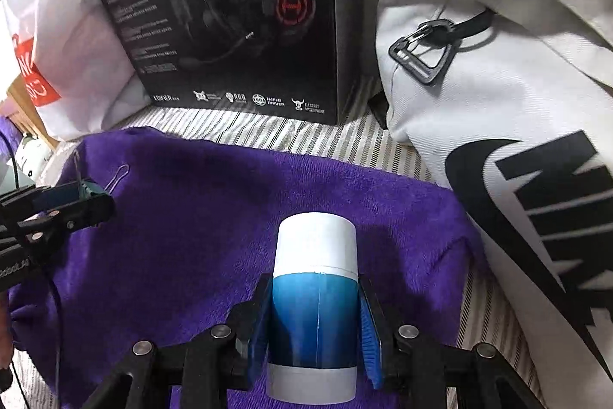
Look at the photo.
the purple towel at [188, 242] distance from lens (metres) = 0.158
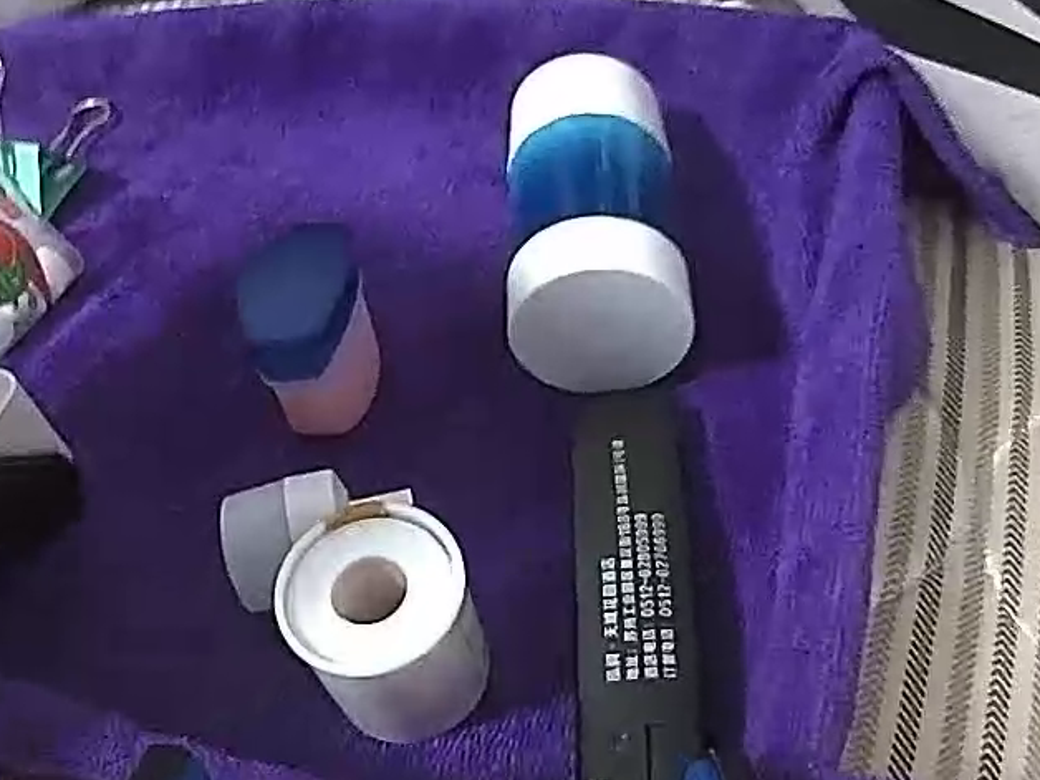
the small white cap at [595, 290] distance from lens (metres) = 0.179
